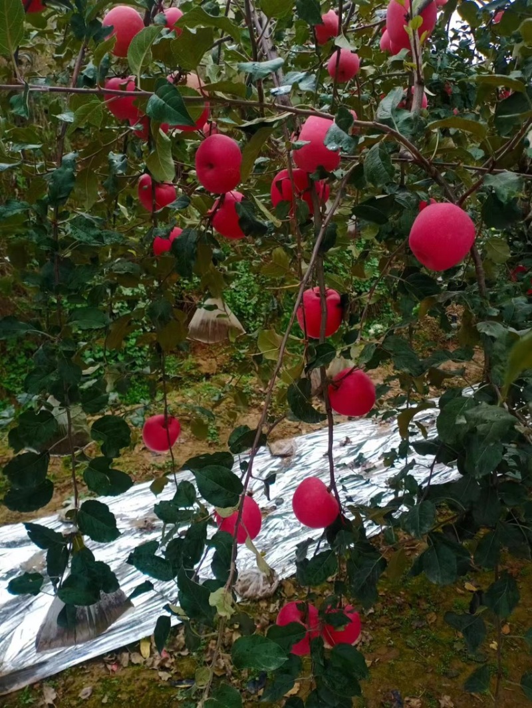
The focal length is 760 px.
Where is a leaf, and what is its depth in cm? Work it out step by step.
Pixel: (257, 653)
Endpoints: (231, 649), (286, 657)
Span in pixels = √((286 − 231)² + (657 − 649)²) = 56 px
Real span ≈ 6.3 cm
Depth = focal length × real span / span in pixels = 760 × 6.3 / 56 = 85.5 cm
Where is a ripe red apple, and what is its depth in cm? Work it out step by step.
Pixel: (441, 236)
Endpoints: (424, 265), (458, 207)
Span in pixels = √((458 − 424)² + (265 − 207)²) = 67 px
Real span ≈ 9.8 cm
Depth = focal length × real span / span in pixels = 760 × 9.8 / 67 = 111.2 cm
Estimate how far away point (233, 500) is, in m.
0.971
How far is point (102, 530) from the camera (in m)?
1.071
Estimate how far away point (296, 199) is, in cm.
126.7
